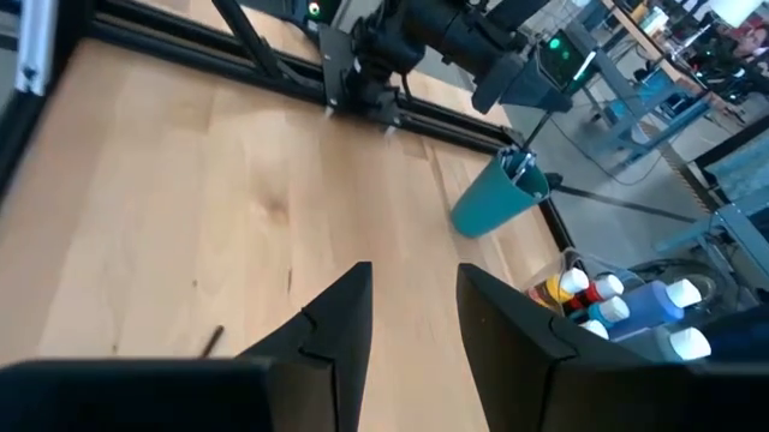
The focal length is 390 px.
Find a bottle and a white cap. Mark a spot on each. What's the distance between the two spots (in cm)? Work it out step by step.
Bottle: at (604, 288), depth ≈ 49.6 cm
White cap: at (690, 343), depth ≈ 39.3 cm
Difference across the image ≈ 4.6 cm
Depth difference = 49.6 − 39.3 = 10.3 cm
Total distance = √(difference across the image² + depth difference²) = √(4.6² + 10.3²) = 11.3 cm
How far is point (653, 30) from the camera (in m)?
2.949
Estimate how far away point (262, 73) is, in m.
0.527
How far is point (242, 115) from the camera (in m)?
0.492
